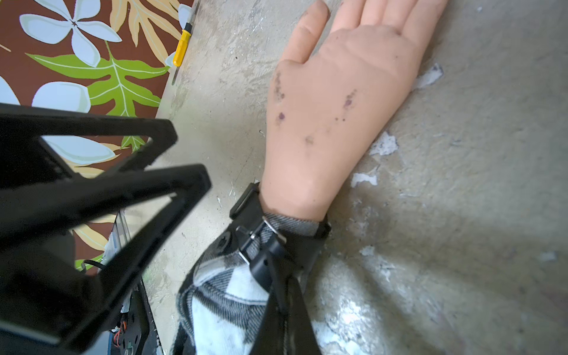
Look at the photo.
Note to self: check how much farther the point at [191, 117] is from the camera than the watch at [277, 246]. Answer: 24.8 cm.
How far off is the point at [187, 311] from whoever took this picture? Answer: 10.7 cm.
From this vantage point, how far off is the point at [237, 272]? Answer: 10.1 cm.
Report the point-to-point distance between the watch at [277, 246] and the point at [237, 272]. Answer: 2.5 cm.
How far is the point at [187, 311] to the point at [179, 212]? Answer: 5.4 cm.
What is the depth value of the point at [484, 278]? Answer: 8.4 cm.
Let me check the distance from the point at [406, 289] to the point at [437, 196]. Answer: 4.6 cm.
